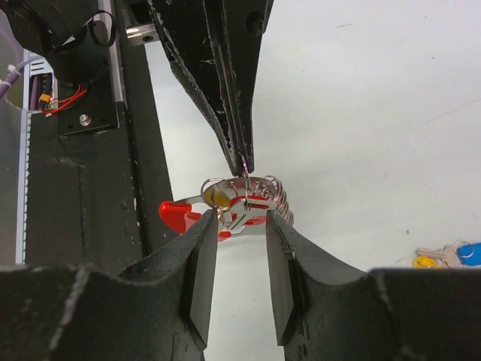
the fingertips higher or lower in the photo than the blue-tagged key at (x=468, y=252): higher
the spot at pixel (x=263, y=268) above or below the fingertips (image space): below
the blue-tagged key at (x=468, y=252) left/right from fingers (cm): 24.3 right
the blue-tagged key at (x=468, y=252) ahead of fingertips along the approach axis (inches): 2.3
